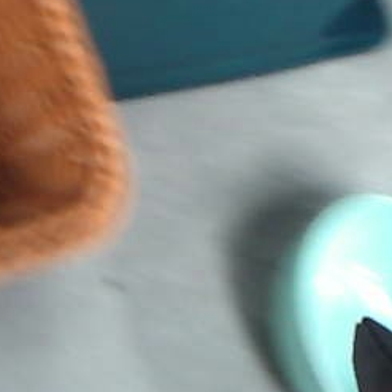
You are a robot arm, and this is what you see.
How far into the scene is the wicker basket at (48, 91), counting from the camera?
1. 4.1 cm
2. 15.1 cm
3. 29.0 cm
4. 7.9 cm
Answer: 3
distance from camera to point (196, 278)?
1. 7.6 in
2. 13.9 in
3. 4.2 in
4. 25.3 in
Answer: 2
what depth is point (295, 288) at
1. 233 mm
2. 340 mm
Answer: 2
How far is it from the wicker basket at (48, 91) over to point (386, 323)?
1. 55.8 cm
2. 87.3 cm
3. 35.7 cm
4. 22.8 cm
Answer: 4
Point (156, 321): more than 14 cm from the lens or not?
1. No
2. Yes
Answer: 2
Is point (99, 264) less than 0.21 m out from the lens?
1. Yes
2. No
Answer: 2
